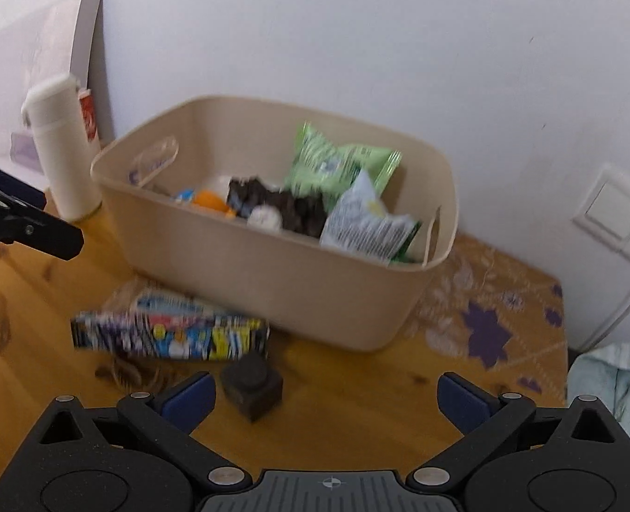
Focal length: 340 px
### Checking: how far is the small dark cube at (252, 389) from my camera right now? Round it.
20 centimeters

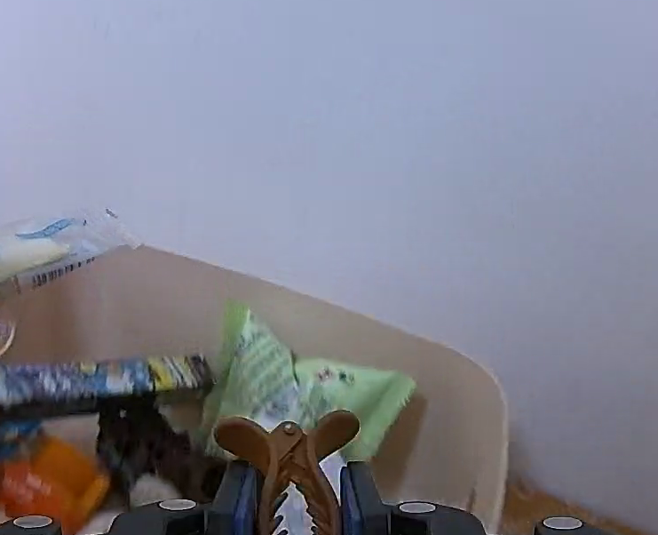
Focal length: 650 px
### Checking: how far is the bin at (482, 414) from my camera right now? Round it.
31 centimeters

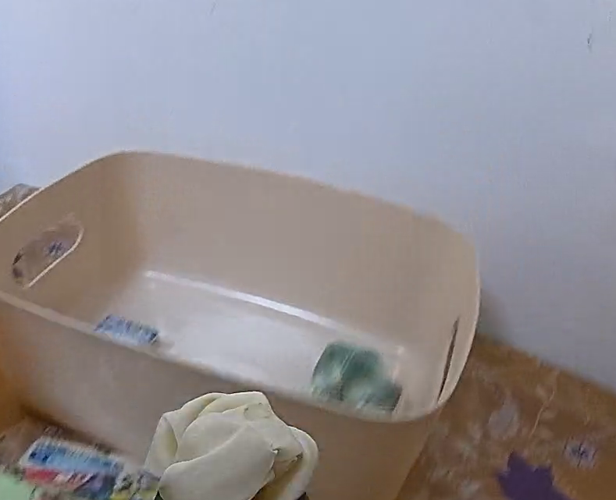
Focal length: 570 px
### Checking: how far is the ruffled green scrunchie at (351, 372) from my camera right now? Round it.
38 centimeters

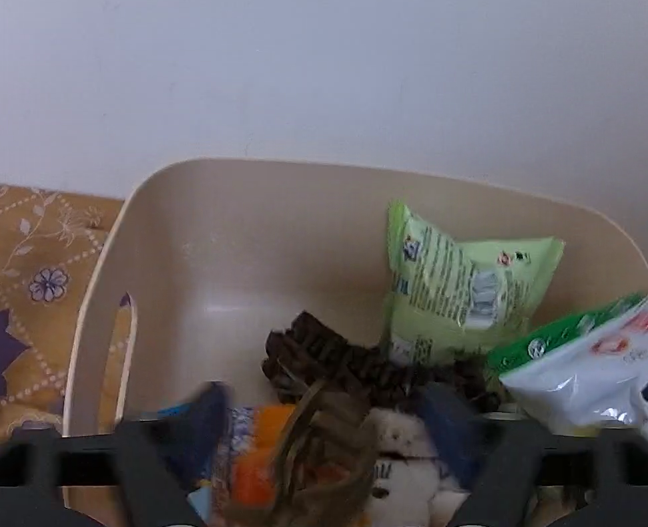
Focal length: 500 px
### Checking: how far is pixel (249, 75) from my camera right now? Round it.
26 centimeters

